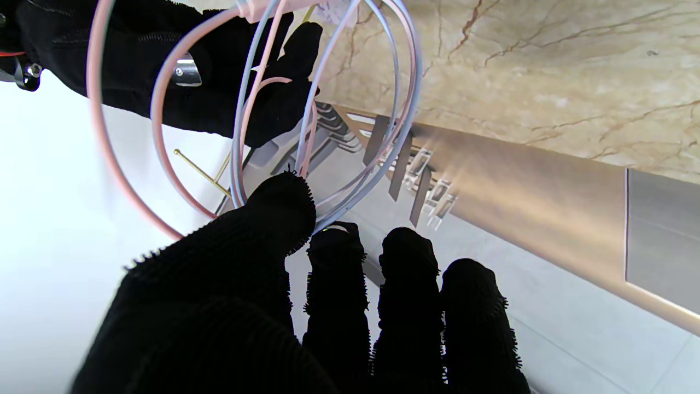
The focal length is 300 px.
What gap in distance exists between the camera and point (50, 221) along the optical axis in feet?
3.820

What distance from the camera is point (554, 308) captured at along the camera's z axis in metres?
0.372

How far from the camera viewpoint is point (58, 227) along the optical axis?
1.195m

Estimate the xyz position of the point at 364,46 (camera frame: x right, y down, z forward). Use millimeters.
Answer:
(32, -223, 413)

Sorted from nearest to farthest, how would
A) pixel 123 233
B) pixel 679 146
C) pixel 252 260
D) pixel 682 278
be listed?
pixel 252 260, pixel 679 146, pixel 682 278, pixel 123 233

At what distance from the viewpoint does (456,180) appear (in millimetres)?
515

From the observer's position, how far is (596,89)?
0.254 meters

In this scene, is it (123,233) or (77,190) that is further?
(123,233)

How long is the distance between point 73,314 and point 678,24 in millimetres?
1913

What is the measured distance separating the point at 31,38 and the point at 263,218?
0.189m

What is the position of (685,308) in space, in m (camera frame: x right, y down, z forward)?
(0.353, 0.104, 0.299)

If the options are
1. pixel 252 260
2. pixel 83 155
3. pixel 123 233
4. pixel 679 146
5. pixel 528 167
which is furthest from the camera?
pixel 123 233

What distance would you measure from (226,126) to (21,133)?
1.308 meters

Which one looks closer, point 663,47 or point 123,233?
point 663,47

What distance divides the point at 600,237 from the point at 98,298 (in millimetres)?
1840

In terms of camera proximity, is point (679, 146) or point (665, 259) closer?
point (679, 146)

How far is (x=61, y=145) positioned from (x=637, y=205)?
159.8cm

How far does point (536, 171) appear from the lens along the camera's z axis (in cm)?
43.0

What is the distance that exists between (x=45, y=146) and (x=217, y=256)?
4.789ft

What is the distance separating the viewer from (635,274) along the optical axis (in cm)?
33.2

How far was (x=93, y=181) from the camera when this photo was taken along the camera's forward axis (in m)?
1.242

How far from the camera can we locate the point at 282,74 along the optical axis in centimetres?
17.0

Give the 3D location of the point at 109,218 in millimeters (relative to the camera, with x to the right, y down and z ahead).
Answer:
(-1048, 50, 1338)
